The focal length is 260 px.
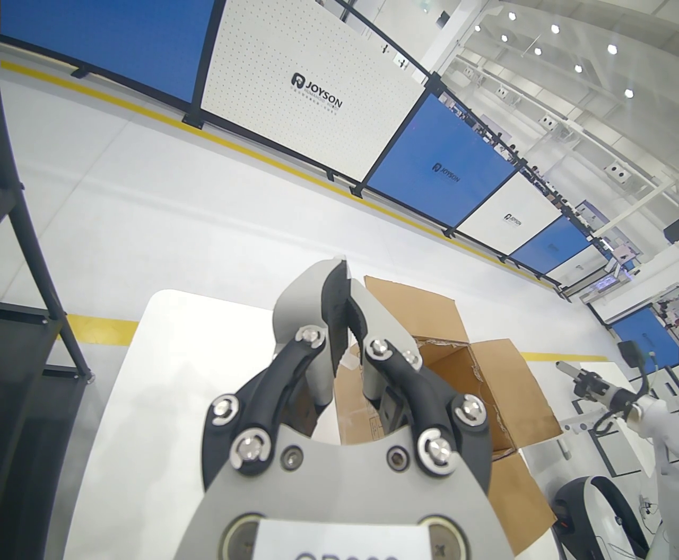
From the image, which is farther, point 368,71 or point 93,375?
point 368,71

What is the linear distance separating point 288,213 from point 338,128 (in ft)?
2.858

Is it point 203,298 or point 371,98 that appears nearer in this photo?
point 203,298

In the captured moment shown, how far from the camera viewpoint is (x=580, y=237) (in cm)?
335.9

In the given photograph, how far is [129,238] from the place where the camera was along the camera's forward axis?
112.6cm

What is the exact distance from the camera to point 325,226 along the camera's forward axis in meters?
1.948

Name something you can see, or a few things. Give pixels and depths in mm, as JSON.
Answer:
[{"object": "box", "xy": [477, 371], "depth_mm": 544}]

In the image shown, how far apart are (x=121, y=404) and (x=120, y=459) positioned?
0.236 ft

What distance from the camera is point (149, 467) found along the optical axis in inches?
12.55

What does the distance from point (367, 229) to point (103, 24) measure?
7.242ft

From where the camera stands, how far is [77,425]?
0.683 metres

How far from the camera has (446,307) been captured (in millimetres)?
629

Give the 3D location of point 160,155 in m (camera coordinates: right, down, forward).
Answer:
(-1.153, -0.790, 1.530)

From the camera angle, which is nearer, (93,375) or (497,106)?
(93,375)

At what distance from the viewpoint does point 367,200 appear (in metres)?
2.569

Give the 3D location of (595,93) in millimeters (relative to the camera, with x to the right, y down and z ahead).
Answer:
(4369, -3251, 3844)

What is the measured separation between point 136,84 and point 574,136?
6213 millimetres

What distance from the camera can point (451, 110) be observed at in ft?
6.708
